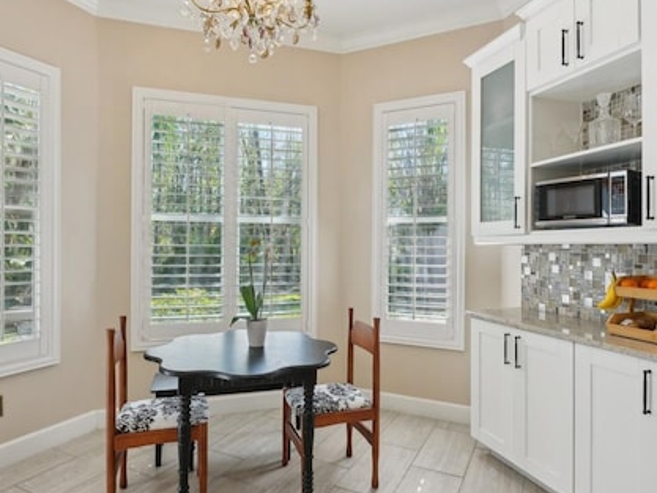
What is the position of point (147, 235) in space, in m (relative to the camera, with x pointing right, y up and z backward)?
(-1.30, 0.08, -3.44)

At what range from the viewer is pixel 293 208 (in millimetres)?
3833

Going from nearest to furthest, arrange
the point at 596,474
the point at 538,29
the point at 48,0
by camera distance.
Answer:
the point at 596,474 < the point at 538,29 < the point at 48,0

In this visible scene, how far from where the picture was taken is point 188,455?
7.17 feet

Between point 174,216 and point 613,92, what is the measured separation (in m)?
2.87

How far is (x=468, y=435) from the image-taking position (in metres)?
3.29

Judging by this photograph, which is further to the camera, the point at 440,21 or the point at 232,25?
the point at 440,21

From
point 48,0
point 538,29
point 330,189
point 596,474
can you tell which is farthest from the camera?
point 330,189

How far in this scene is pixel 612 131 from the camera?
2402mm

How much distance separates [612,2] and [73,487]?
11.8 ft

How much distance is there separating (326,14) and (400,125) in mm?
982

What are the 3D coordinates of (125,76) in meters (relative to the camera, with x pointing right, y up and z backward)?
(-1.46, 1.22, -3.43)

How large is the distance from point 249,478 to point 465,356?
1.70m

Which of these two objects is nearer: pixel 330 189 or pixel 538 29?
pixel 538 29

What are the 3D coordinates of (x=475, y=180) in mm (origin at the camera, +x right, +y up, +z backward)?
(956, 433, -3128)

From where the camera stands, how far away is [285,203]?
3.80 meters

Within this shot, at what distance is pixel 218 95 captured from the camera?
363 cm

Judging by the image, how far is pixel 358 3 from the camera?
11.1 feet

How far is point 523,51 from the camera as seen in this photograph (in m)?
2.68

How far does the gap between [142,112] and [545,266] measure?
9.66 feet

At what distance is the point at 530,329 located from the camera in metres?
2.48

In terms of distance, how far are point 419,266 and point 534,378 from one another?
130 cm

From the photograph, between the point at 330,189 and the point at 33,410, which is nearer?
the point at 33,410
